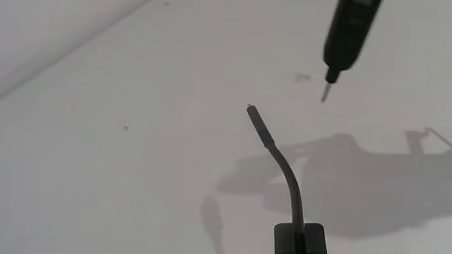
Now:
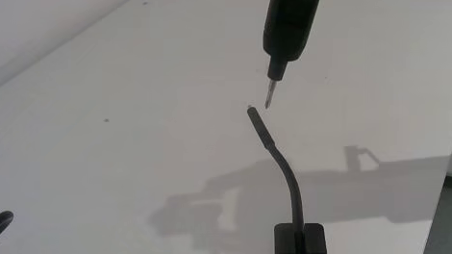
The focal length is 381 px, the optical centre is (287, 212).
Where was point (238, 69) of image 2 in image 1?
[263, 75]
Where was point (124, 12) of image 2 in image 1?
[143, 13]
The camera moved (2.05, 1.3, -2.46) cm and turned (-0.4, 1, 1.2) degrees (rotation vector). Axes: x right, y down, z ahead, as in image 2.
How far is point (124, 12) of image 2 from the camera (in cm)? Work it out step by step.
Same point in image 1: (143, 13)
Lens distortion: small
With the camera's turn undone = (143, 13) rotated by (0.4, -1, -1.2) degrees = (131, 11)
Parallax in x = 131 - 124 = 7 px, too small to triangulate
Depth by eye ≈ 55.5 cm
